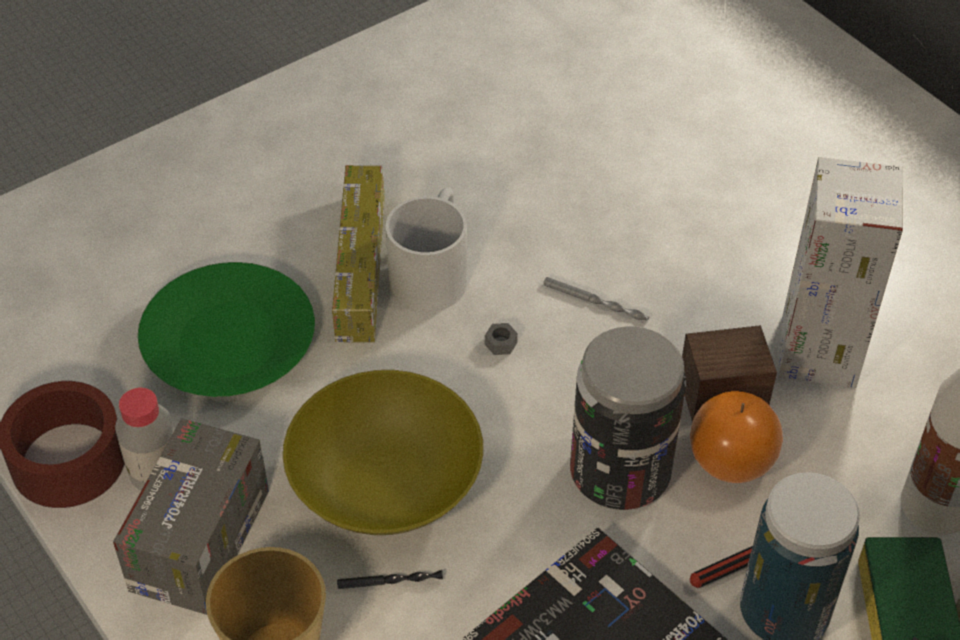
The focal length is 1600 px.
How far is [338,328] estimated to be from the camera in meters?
1.43

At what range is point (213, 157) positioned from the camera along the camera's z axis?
1.60 m

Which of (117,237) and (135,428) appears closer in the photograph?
(135,428)

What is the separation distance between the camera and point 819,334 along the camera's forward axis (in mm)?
1365

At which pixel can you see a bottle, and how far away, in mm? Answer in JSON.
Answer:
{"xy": [142, 433], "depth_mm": 1283}

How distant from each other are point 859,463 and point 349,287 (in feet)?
1.53

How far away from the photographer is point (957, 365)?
1428 mm

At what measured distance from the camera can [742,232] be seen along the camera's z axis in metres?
1.53

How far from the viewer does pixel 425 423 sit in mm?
1364

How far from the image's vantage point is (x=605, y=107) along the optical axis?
164.7 centimetres

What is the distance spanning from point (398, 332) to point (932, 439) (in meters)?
0.48

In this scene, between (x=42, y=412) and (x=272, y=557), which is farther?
(x=42, y=412)

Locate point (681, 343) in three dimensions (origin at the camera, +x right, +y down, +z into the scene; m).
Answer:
(0.181, 0.021, 1.443)

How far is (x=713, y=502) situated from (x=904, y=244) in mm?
361

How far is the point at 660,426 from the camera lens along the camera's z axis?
1.24 metres

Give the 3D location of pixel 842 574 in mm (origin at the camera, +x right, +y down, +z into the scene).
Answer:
(266, 187, 1177)

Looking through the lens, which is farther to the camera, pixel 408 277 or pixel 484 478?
pixel 408 277

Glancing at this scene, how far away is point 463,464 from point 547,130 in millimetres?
439
